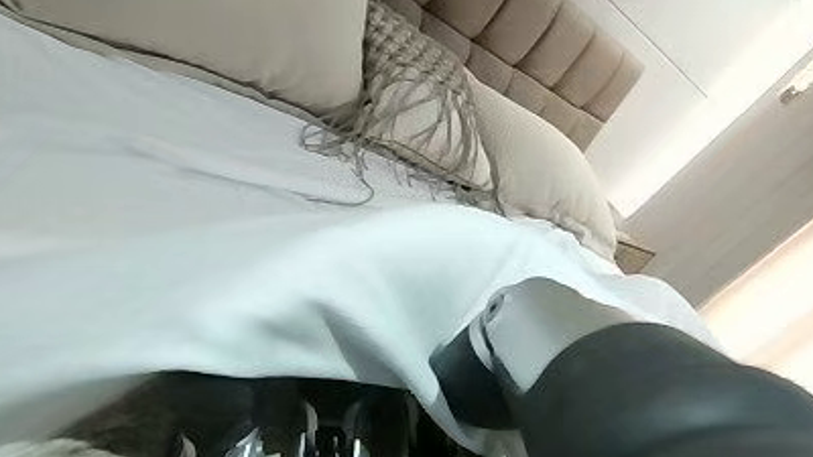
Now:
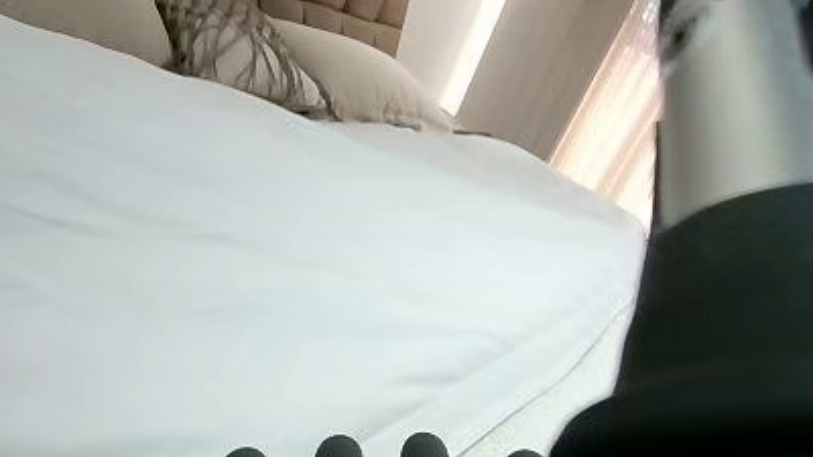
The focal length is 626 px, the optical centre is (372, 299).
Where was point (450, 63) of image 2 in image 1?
[641, 167]
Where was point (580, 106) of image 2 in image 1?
[766, 259]
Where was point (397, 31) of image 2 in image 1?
[599, 124]
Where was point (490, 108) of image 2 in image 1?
[664, 228]
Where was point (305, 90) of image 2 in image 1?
[477, 168]
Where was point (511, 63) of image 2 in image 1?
[707, 189]
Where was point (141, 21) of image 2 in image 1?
[340, 55]
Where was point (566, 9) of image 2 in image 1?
[793, 155]
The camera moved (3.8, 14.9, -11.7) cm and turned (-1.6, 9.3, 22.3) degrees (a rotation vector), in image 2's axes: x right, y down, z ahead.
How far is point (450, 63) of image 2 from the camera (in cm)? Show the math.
Match in image 1: (641, 167)
Lens distortion: small
Corrected for the turn = (641, 167) rotated by (1.6, -9.3, -22.3) degrees = (462, 86)
Disparity in y = 86 - 63 = 23 px
Pixels from centre = 86 - 299 = -213 px
Depth = (focal length * move down - pixels from centre * move ahead) / disparity = (626 * 14.9 - (-213) * (-11.7)) / 23 = (9327.4 - 2492.1) / 23 = 6835.3 / 23 = 297.2 cm
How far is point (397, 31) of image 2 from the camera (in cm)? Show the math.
Match in image 1: (599, 124)
Lens distortion: small
Corrected for the turn = (599, 124) rotated by (1.6, -9.3, -22.3) degrees = (410, 60)
Disparity in y = 60 - 31 = 29 px
Pixels from centre = 60 - 299 = -239 px
Depth = (focal length * move down - pixels from centre * move ahead) / disparity = (626 * 14.9 - (-239) * (-11.7)) / 29 = (9327.4 - 2796.3) / 29 = 6531.1 / 29 = 225.2 cm
